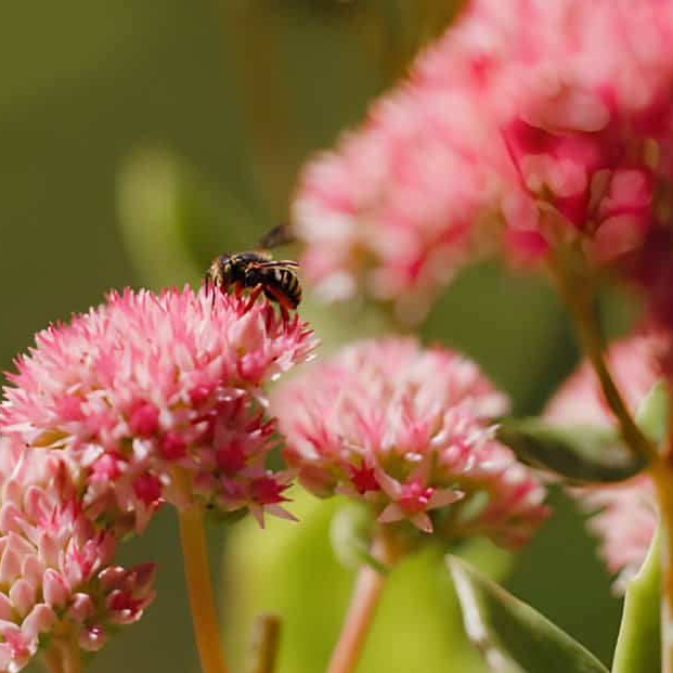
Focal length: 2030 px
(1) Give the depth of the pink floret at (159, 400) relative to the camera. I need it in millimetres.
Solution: approximately 196 millimetres
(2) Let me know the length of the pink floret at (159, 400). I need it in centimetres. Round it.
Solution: approximately 3 centimetres
